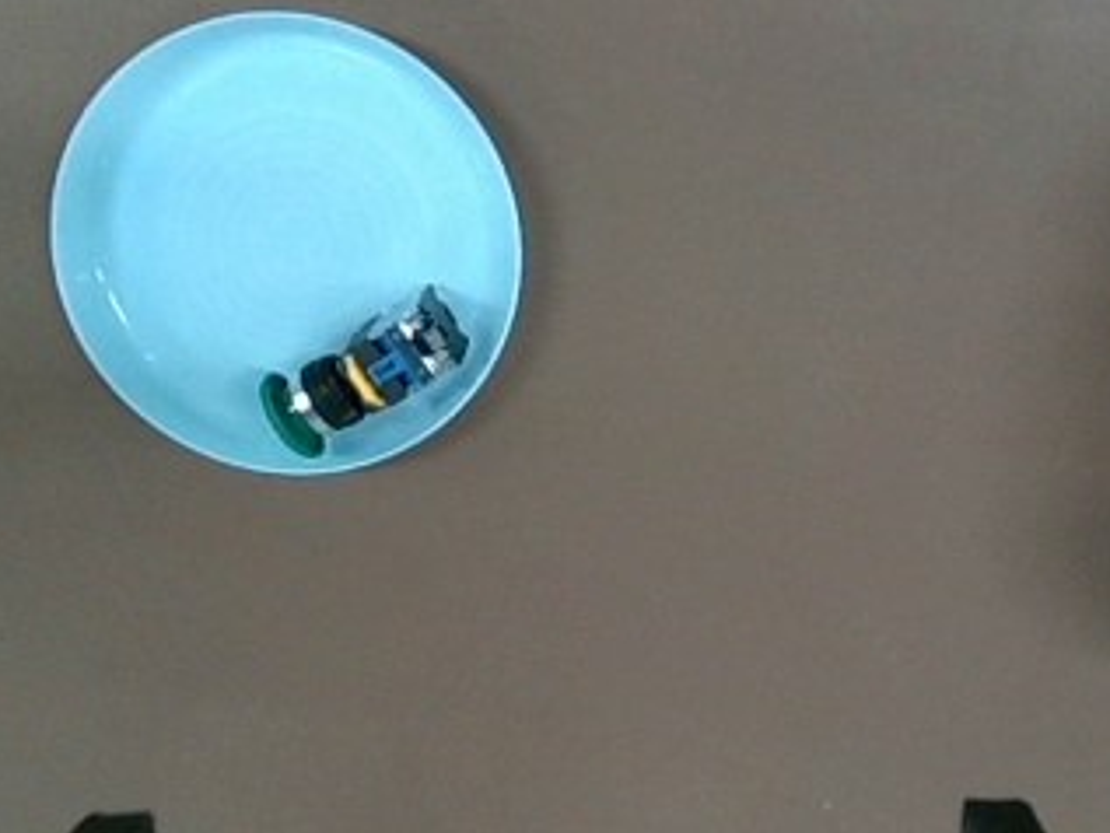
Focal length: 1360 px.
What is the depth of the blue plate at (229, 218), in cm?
53.5
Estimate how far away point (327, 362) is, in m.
0.53
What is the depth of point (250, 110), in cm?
53.2
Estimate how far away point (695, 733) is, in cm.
60.3
